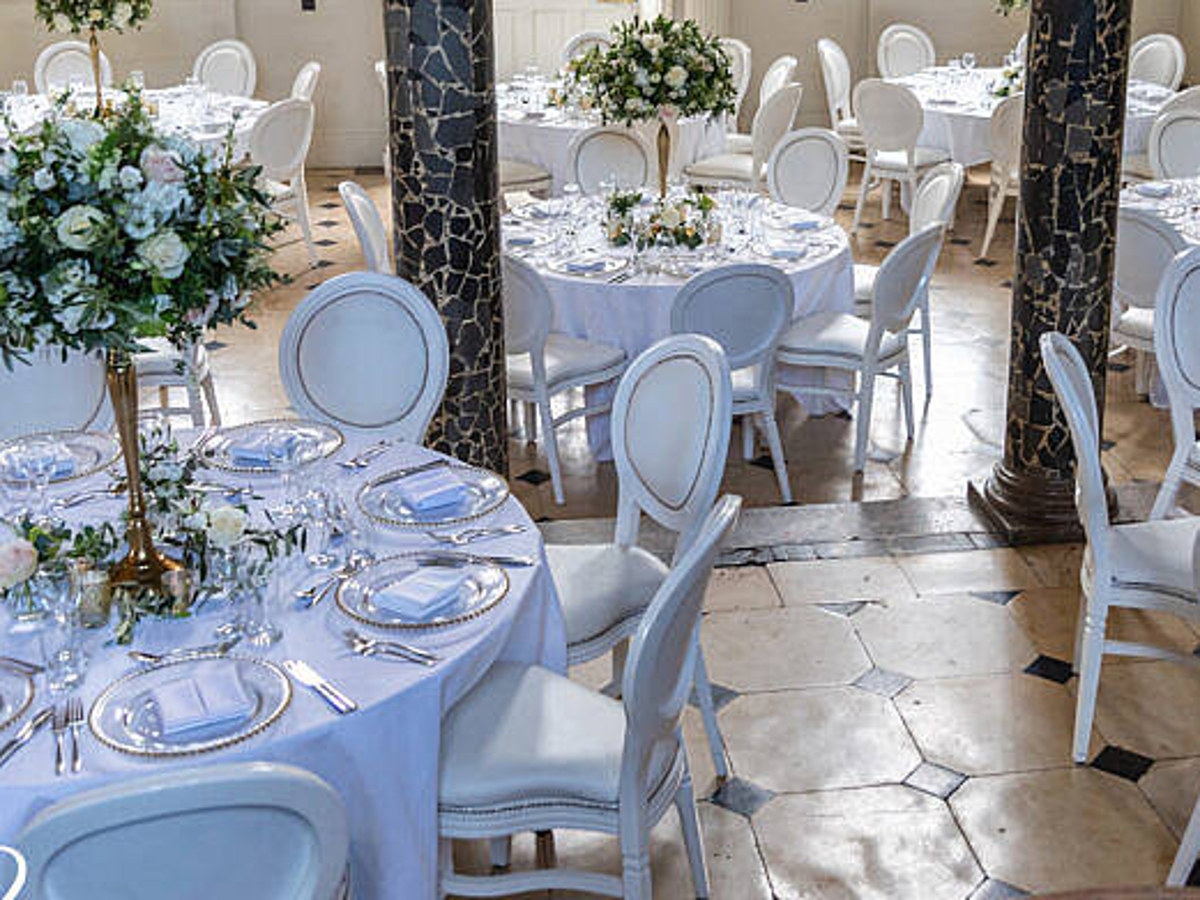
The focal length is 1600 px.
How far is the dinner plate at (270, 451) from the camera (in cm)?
388.3
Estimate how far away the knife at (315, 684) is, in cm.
285.5
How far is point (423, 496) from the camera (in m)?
3.564
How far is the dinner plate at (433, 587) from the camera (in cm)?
314.5
